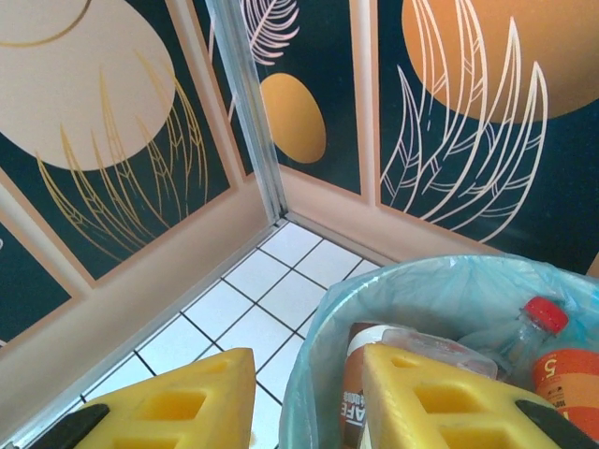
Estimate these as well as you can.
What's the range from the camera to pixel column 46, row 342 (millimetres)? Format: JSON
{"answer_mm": 603}
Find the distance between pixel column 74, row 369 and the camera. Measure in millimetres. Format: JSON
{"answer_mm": 648}
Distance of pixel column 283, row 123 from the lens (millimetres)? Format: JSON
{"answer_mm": 707}
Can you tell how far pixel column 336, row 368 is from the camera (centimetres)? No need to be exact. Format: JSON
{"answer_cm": 29}
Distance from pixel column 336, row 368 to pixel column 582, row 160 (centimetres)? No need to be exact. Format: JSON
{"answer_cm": 34}
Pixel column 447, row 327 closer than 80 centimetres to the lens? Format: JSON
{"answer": true}
